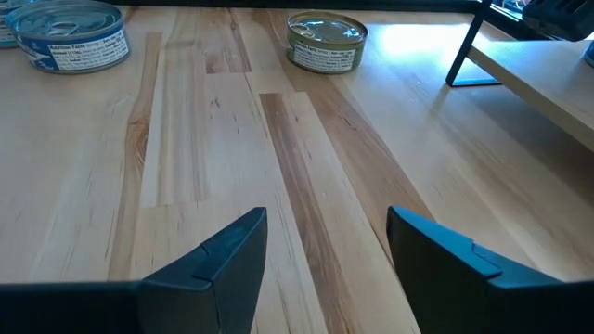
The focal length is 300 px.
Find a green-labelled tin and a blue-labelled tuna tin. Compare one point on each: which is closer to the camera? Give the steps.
Green-labelled tin: pixel (327, 36), depth ≈ 30.1 cm
Blue-labelled tuna tin: pixel (69, 32), depth ≈ 24.5 cm
Comparison: 24.5 < 30.1
Answer: blue-labelled tuna tin
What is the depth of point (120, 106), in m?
0.23
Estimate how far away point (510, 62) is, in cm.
26.5
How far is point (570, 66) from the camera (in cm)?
27.4
